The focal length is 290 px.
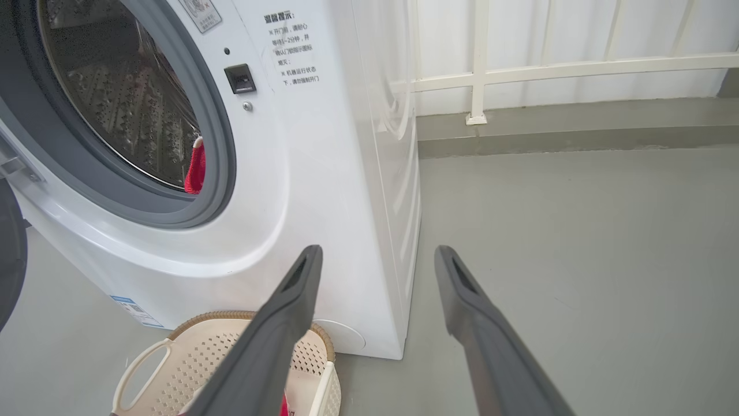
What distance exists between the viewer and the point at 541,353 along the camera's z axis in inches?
18.53

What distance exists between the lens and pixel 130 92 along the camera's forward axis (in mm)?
559

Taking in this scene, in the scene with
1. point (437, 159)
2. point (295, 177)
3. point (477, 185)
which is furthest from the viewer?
point (437, 159)

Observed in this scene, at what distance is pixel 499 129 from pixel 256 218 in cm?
95.8

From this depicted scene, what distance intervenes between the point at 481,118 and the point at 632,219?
601 millimetres

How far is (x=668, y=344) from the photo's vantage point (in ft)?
1.445

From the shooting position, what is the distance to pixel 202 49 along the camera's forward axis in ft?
0.748

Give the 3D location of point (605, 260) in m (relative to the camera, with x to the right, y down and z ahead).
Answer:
(0.504, 0.059, 0.588)

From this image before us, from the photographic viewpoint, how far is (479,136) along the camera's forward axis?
0.985 metres

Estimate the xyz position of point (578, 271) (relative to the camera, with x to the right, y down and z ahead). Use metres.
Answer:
(0.436, 0.081, 0.581)

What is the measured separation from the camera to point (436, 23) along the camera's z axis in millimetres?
956

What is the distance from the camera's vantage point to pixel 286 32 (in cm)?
19.1

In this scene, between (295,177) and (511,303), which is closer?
(295,177)

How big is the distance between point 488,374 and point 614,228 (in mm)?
808

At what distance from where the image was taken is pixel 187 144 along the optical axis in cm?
64.8

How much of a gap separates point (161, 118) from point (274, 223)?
507 millimetres

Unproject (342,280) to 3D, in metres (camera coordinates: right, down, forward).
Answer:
(-0.034, 0.061, 0.361)

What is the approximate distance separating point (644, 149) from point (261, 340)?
1.252 meters

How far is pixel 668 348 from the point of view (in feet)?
1.429

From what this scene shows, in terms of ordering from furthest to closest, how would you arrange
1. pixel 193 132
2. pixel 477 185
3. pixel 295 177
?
pixel 477 185
pixel 193 132
pixel 295 177

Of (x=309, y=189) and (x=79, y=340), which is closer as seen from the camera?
(x=309, y=189)

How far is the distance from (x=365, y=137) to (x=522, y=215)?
0.641 m

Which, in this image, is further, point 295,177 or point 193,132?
point 193,132
